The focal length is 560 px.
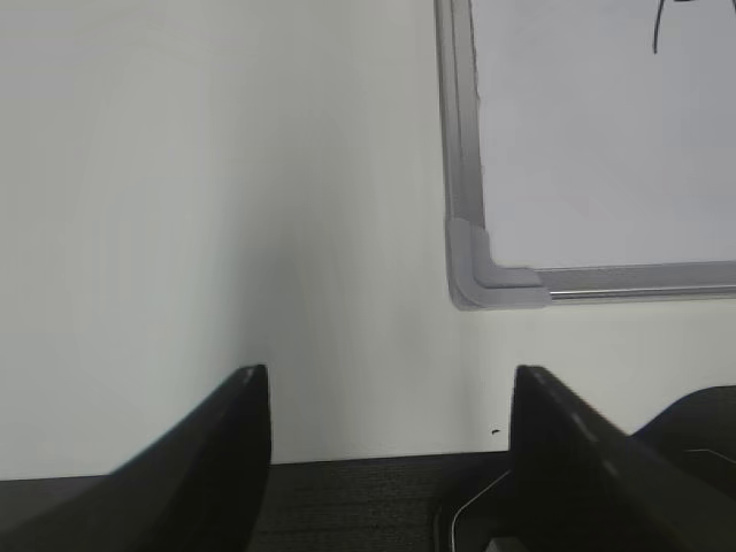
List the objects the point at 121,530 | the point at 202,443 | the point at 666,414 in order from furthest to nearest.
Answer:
1. the point at 666,414
2. the point at 202,443
3. the point at 121,530

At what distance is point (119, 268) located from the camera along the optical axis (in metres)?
0.32

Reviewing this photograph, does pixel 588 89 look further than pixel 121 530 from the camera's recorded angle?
Yes

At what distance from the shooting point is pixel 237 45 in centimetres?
34.1

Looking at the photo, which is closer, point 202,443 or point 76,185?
point 202,443

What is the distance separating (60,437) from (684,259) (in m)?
0.34

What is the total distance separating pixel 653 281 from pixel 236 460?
0.26 meters

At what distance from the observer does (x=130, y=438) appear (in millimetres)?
296

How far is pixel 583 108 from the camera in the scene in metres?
0.31

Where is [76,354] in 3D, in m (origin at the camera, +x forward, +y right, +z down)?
(0.307, -0.157, 0.052)

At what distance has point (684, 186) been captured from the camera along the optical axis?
30.0 centimetres

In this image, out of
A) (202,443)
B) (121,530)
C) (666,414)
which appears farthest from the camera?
(666,414)

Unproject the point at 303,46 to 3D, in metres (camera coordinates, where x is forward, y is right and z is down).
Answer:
(0.337, -0.039, -0.125)

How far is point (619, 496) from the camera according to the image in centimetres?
7.2

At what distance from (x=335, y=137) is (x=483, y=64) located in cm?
9.4

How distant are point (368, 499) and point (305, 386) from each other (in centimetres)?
6.6

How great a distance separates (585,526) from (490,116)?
0.27 m

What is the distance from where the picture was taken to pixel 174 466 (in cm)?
8.0

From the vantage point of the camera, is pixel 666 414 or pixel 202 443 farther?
pixel 666 414

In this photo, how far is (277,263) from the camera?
1.017ft

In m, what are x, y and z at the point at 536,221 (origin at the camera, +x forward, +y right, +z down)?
(0.302, 0.090, -0.019)

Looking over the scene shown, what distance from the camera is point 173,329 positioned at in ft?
1.01

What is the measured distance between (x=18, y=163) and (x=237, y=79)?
13.6 cm
